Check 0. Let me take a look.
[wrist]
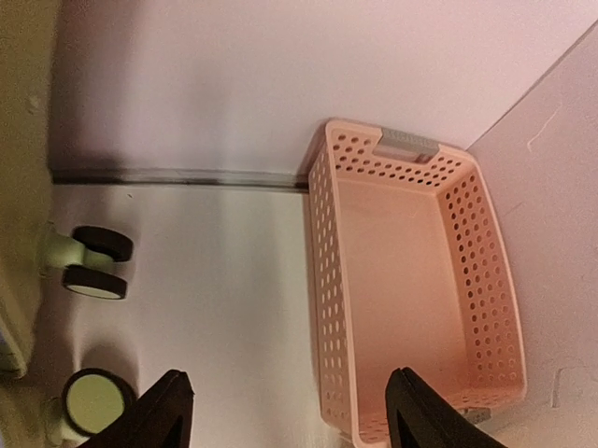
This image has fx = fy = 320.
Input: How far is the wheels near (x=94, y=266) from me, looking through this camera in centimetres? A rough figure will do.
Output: 22
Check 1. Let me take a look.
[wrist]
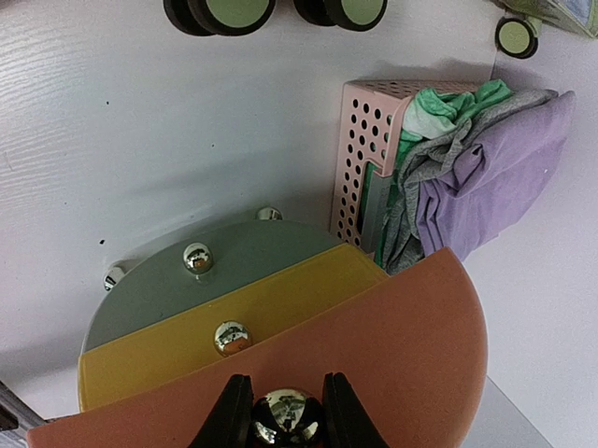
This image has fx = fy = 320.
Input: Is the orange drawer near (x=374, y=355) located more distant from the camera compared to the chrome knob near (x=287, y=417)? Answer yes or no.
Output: Yes
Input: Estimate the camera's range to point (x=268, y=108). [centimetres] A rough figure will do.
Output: 25
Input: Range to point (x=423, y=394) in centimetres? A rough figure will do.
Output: 10
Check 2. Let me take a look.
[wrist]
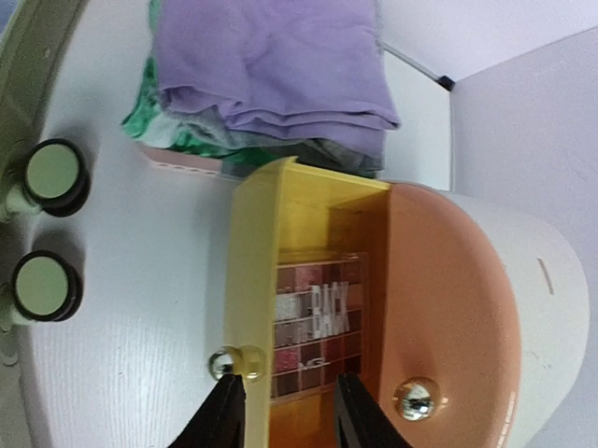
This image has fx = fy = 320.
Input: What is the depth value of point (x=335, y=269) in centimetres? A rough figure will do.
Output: 23
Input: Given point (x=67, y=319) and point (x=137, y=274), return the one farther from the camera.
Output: point (x=137, y=274)
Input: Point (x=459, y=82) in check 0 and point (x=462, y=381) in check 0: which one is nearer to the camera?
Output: point (x=459, y=82) in check 0
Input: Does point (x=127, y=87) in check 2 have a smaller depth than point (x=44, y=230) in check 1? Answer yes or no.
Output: No
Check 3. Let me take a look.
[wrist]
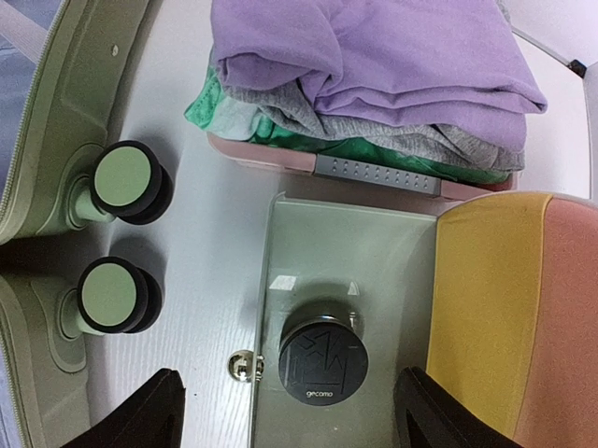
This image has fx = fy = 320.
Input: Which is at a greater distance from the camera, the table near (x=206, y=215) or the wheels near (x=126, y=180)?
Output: table
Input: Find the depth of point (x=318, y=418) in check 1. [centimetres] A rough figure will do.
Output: 8
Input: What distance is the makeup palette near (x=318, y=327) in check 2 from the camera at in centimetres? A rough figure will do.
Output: 22
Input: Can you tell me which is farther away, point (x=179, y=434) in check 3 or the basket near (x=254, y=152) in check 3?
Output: basket near (x=254, y=152) in check 3
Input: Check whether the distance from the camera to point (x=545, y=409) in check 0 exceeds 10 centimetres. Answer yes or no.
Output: Yes
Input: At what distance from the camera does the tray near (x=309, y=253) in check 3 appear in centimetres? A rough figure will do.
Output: 18
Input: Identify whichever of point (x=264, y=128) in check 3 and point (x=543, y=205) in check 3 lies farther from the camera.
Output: point (x=264, y=128) in check 3
